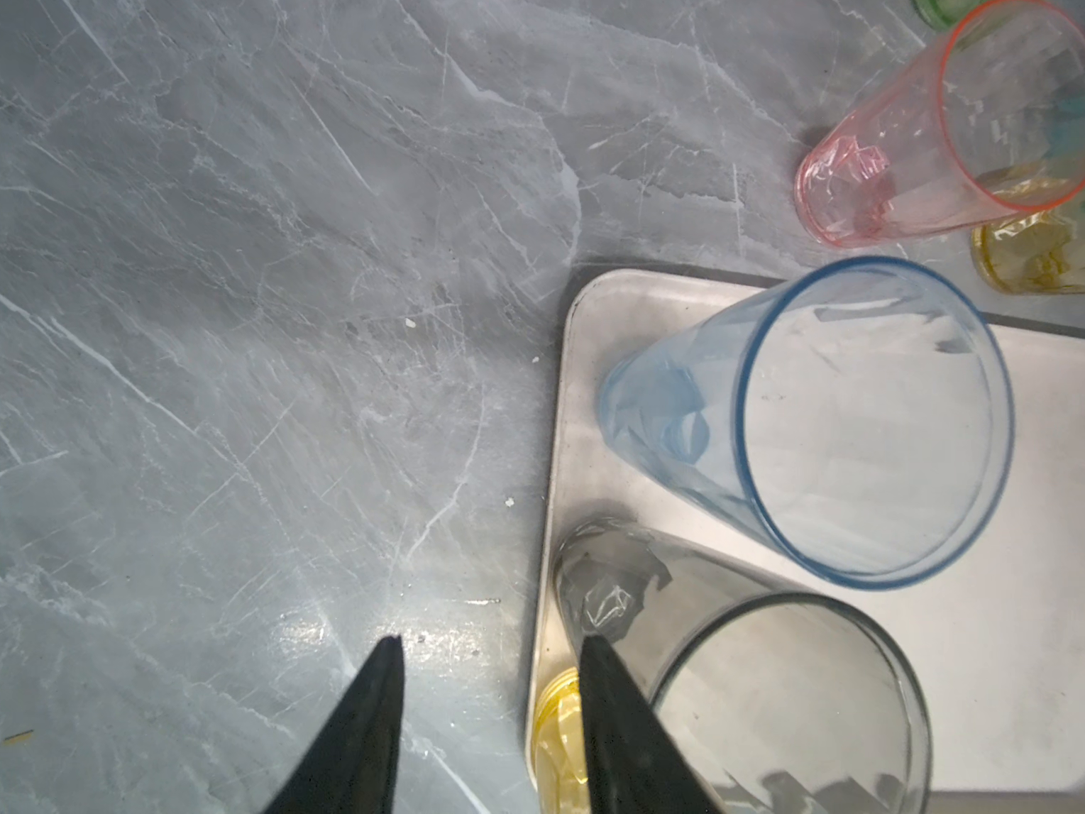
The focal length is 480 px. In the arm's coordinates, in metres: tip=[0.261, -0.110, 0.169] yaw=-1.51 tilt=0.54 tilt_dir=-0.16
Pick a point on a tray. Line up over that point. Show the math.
Tray: at (1017, 631)
Going straight down, the gripper lands at: (450, 515)
Error right in the image ≈ 0.350 m
Error up in the image ≈ -0.075 m
Image right, in the arm's axes = (cos(yaw), sin(yaw)) = (cos(-1.51), sin(-1.51)) = (0.061, -0.998)
Image up, in the arm's axes = (-sin(yaw), cos(yaw)) = (0.998, 0.061)
Move = error right × image right + error up × image up = 0.350 × (0.061, -0.998) + (-0.075) × (0.998, 0.061) = (-0.054, -0.354) m
New position = tip + move = (0.261, -0.110) + (-0.054, -0.354) = (0.207, -0.464) m
Distance to move = √((-0.054)² + (-0.354)²) = 0.358 m
Lined up already (within 0.02 m)? 0.358 ≥ 0.02, so no
